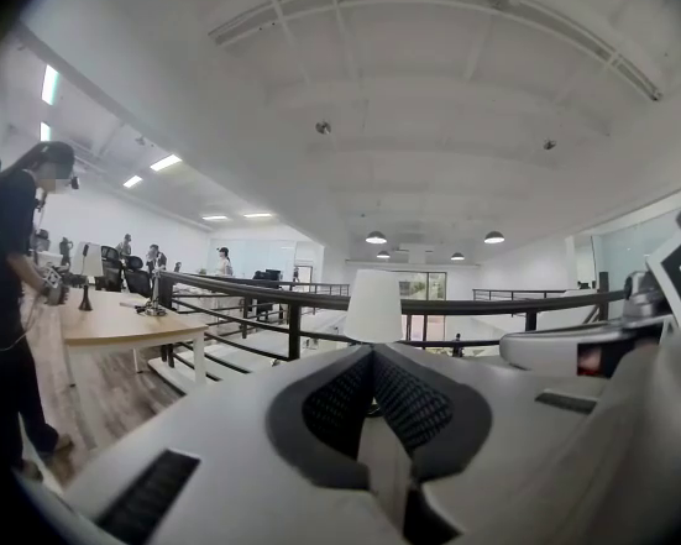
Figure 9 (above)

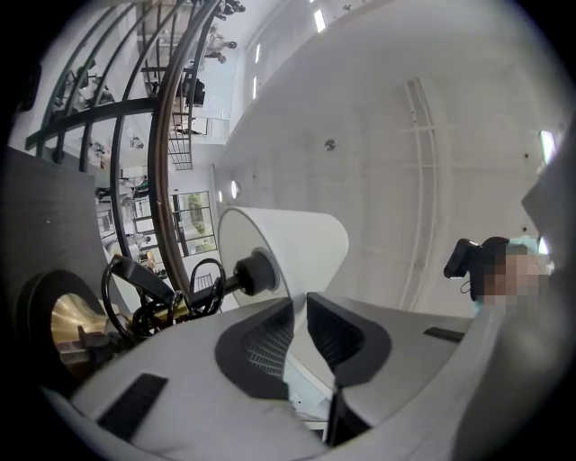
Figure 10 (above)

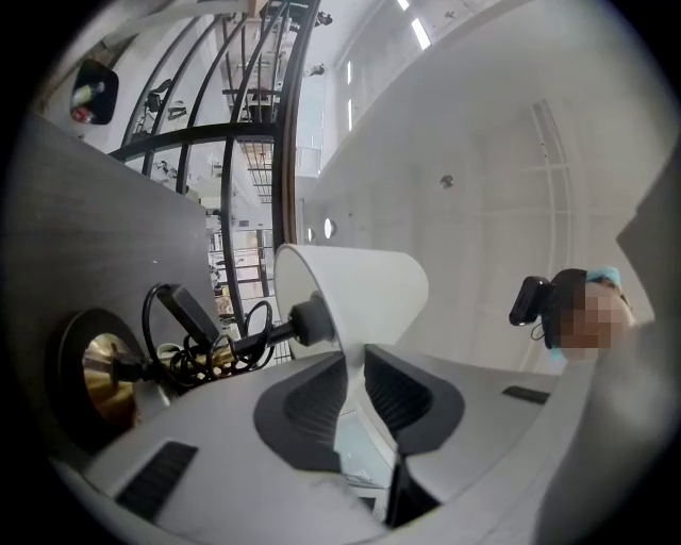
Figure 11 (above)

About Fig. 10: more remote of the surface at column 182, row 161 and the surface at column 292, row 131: The surface at column 182, row 161.
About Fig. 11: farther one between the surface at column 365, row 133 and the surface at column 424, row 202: The surface at column 424, row 202.
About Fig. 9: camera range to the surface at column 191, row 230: 5.10 metres.
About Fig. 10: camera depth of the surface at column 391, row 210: 1.73 metres.
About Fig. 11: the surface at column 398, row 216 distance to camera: 3.15 metres.
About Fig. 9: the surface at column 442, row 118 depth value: 1.77 metres.
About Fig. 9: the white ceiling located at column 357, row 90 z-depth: 1.63 metres.
